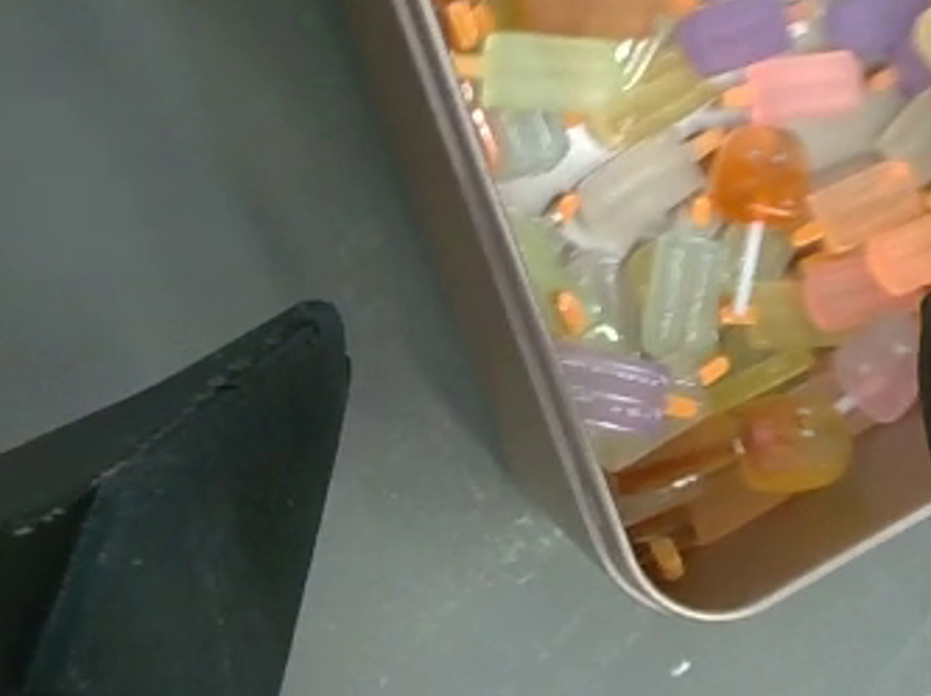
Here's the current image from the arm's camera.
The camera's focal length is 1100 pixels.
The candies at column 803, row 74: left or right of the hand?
Right, judging by the image.
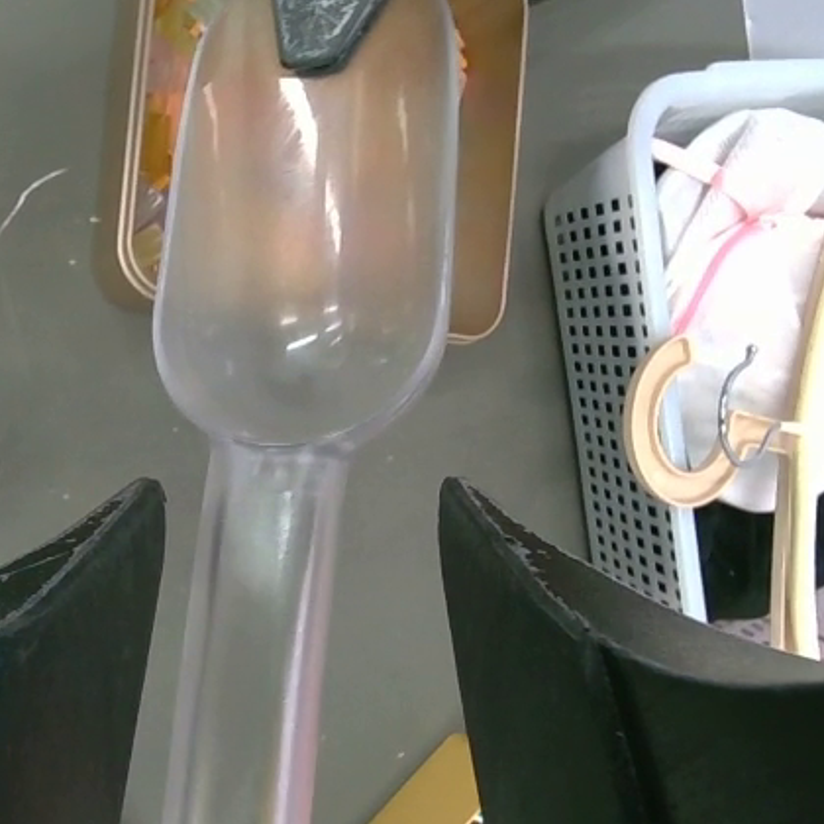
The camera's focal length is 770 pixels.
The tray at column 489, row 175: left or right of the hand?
Right, judging by the image.
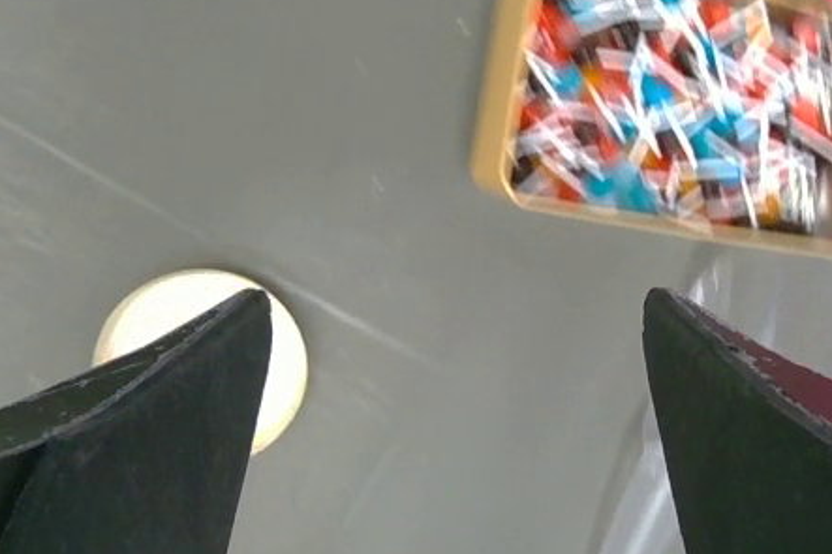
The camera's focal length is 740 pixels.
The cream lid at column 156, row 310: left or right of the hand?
Left, judging by the image.
